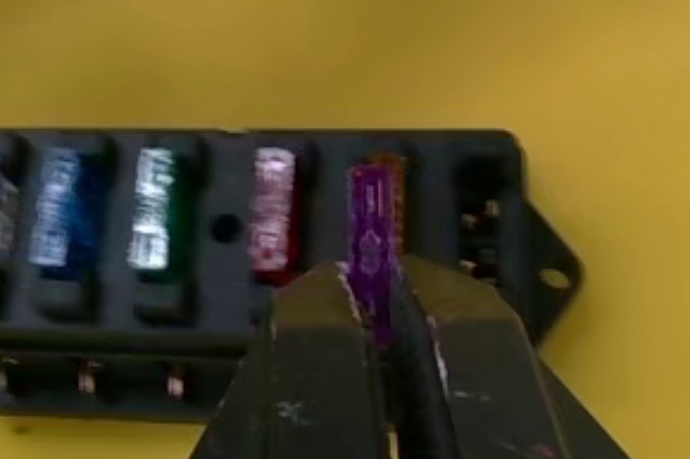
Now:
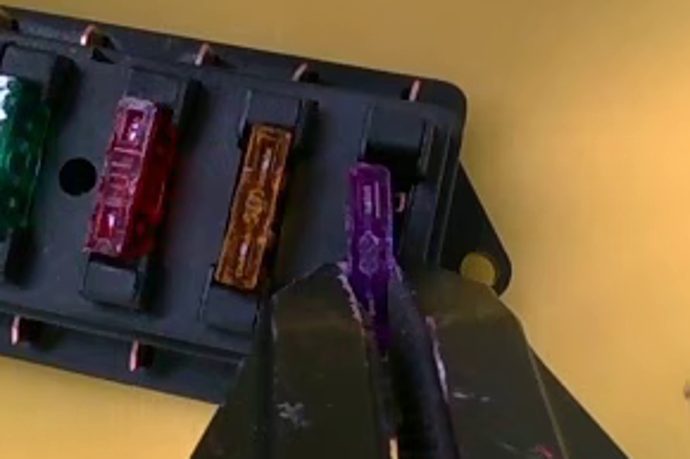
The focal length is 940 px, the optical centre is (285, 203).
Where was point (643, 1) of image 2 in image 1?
[675, 138]
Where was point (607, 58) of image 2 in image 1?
[649, 183]
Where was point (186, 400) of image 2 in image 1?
out of view
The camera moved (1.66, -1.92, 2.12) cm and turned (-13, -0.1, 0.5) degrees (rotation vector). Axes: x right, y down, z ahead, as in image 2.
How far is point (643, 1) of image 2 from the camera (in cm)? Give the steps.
In image 1: (675, 138)
Lens distortion: small
Corrected for the turn = (675, 138) rotated by (13, 0.1, -0.5) degrees = (692, -87)
Disparity in y = -87 − 1 = -88 px
Pixels from centre = -87 − 203 = -290 px
Depth = (focal length × move down − pixels from centre × move ahead) / disparity = (940 × (-1.92) − (-290) × 2.12) / (-88) = (-1804.8 − (-614.8)) / (-88) = -1190 / (-88) = 13.5 cm
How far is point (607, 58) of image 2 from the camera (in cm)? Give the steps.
In image 1: (649, 183)
Lens distortion: small
Corrected for the turn = (649, 183) rotated by (13, 0.1, -0.5) degrees = (661, -39)
Disparity in y = -39 − 58 = -97 px
Pixels from centre = -39 − 203 = -242 px
Depth = (focal length × move down − pixels from centre × move ahead) / disparity = (940 × (-1.92) − (-242) × 2.12) / (-97) = (-1804.8 − (-513.04)) / (-97) = -1291.76 / (-97) = 13.3 cm
